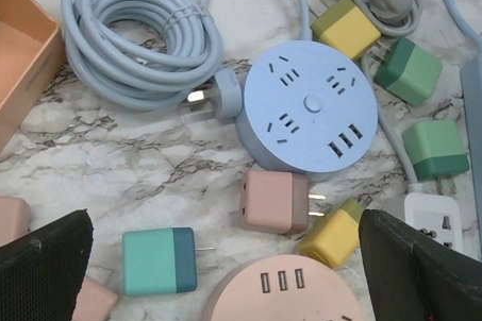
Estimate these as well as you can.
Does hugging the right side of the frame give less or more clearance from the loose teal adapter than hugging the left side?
more
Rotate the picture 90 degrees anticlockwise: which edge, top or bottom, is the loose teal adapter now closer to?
bottom
